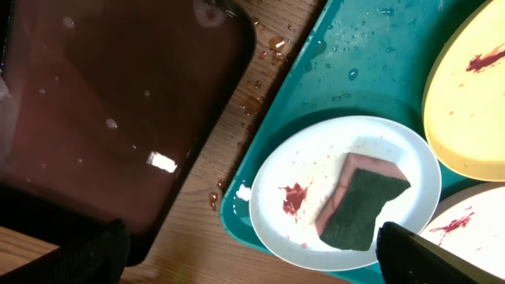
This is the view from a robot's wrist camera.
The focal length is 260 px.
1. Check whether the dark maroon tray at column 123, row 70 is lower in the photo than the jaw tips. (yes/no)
no
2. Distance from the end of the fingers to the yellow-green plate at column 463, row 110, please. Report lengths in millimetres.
240 mm
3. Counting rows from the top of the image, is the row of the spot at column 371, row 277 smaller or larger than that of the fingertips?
larger
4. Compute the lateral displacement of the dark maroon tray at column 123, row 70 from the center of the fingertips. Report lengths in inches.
left 4.4 in
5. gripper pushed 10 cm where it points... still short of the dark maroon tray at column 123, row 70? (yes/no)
yes
